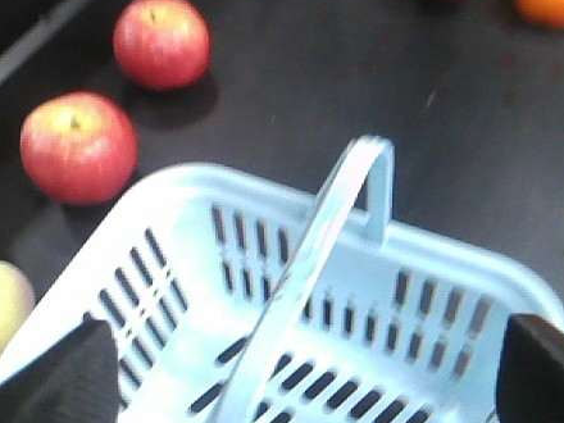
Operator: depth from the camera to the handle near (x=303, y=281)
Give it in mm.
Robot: 249 mm.
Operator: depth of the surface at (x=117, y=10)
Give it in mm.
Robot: 731 mm.
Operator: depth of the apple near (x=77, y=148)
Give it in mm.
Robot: 544 mm.
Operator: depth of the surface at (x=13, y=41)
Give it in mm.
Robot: 742 mm.
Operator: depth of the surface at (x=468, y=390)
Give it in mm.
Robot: 431 mm.
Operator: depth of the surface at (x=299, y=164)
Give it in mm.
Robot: 617 mm.
